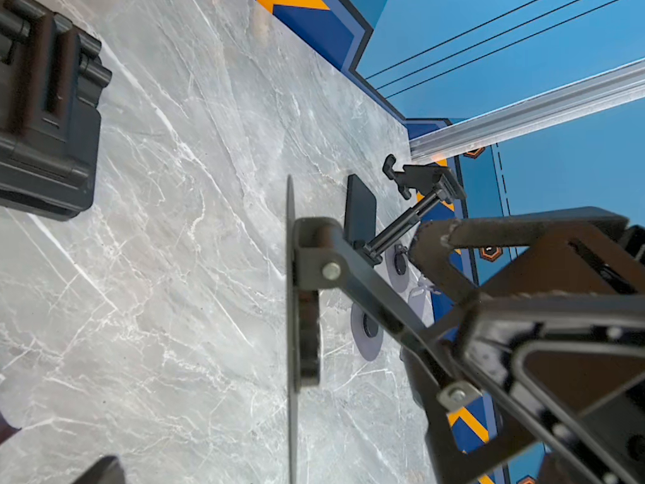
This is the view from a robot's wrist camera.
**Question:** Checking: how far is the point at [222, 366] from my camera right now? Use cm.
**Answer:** roughly 34.8 centimeters

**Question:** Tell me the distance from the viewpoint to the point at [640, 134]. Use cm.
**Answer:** roughly 68.3 centimeters

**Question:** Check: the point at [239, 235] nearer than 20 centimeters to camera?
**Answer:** no

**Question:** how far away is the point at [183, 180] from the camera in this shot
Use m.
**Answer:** roughly 0.349 meters

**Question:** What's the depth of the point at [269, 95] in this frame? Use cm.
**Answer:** roughly 46.8 centimeters

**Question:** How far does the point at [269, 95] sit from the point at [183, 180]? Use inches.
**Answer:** roughly 6.6 inches

